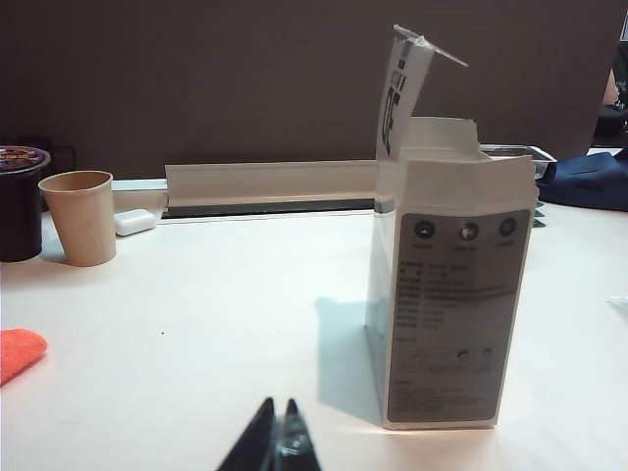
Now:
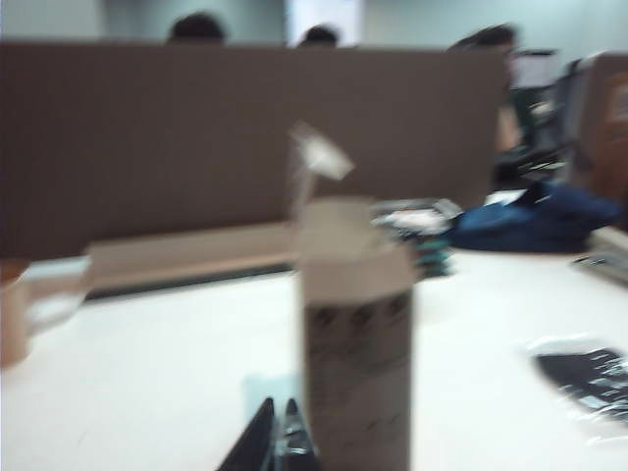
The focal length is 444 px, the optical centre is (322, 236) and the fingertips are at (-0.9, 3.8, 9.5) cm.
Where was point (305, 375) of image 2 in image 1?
[394, 290]
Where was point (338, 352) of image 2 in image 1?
[433, 271]
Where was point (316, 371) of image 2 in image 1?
[405, 289]
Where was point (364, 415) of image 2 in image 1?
[455, 342]
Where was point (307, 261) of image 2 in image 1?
[409, 163]
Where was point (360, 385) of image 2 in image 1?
[456, 309]
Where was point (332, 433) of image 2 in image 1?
[416, 357]
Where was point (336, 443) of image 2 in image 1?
[420, 367]
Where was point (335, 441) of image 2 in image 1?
[419, 365]
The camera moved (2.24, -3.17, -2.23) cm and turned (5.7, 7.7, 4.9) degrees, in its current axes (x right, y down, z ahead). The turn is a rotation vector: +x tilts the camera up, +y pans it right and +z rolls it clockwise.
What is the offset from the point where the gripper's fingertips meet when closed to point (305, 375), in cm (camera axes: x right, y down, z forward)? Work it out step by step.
Match in image 1: (394, 290)
Lens distortion: small
Without the rotation = (394, 290) rotated by (-5.7, -7.7, -4.9) degrees = (341, 331)
Disparity in y = 331 − 375 = -44 px
Pixels from centre = 331 − 236 = 95 px
Depth = (focal length × move down − pixels from centre × move ahead) ÷ disparity = (444 × (-3.17) − 95 × (-2.23)) ÷ (-44) = (-1407.48 − (-211.85)) ÷ (-44) = -1195.63 ÷ (-44) = 27.2 cm
Right of the camera = (x − centre x) × depth ÷ focal length = (305 − 322) × 27.2 ÷ 444 = -1.0 cm
Down from the camera = (y − centre y) × depth ÷ focal length = (375 − 236) × 27.2 ÷ 444 = 8.5 cm
From the fingertips = (right, down, depth) − fingertips = (-1.0, 8.5, 27.2) − (-0.9, 3.8, 9.5) = (-0.1, 4.7, 17.7) cm
If I closed now, would that point be between the fingertips? no
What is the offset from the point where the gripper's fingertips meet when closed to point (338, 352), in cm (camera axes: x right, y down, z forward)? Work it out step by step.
Match in image 1: (433, 271)
Lens distortion: small
Without the rotation = (433, 271) rotated by (-5.7, -7.7, -4.9) degrees = (377, 308)
Disparity in y = 308 − 352 = -44 px
Pixels from centre = 308 − 236 = 72 px
Depth = (focal length × move down − pixels from centre × move ahead) ÷ disparity = (444 × (-3.17) − 72 × (-2.23)) ÷ (-44) = (-1407.48 − (-160.56)) ÷ (-44) = -1246.92 ÷ (-44) = 28.3 cm
Right of the camera = (x − centre x) × depth ÷ focal length = (338 − 322) × 28.3 ÷ 444 = 1.0 cm
Down from the camera = (y − centre y) × depth ÷ focal length = (352 − 236) × 28.3 ÷ 444 = 7.4 cm
From the fingertips = (right, down, depth) − fingertips = (1.0, 7.4, 28.3) − (-0.9, 3.8, 9.5) = (1.9, 3.6, 18.8) cm
If I closed now, would that point be between the fingertips? no
